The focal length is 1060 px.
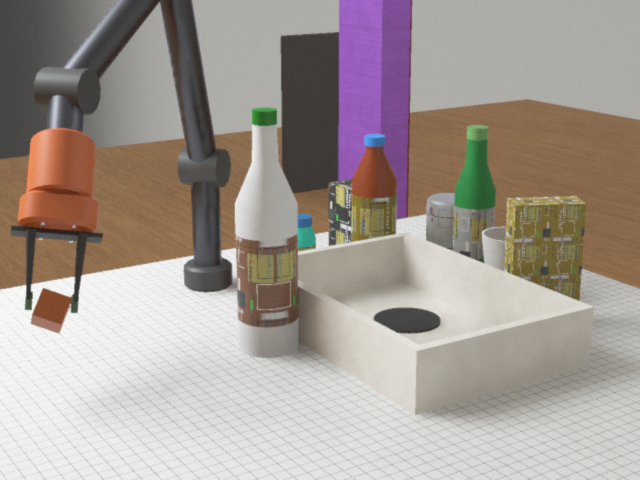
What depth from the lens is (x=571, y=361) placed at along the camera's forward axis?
1262 millimetres

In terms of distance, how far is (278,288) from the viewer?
4.213 ft

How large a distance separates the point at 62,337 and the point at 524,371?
589mm

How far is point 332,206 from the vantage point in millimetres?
1668

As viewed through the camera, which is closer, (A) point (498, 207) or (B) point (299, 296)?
(B) point (299, 296)

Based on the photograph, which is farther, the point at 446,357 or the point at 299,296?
the point at 299,296

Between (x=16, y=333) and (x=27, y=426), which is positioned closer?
(x=27, y=426)

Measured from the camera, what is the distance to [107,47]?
50.72 inches

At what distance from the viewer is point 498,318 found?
4.578 feet

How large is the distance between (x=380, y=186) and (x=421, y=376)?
467 millimetres

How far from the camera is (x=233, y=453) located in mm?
1068

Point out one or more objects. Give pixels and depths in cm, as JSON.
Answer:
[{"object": "box", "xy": [546, 242], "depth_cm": 137.1}]

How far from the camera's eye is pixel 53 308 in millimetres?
1155

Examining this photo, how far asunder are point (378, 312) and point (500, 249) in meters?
0.192

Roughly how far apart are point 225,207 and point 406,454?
3667 millimetres

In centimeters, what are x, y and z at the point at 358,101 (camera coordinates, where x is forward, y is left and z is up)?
(293.0, -10.6, 38.2)

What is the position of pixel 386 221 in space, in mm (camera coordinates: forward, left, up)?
(1569, -98, 27)

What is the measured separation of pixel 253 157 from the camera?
126.6cm
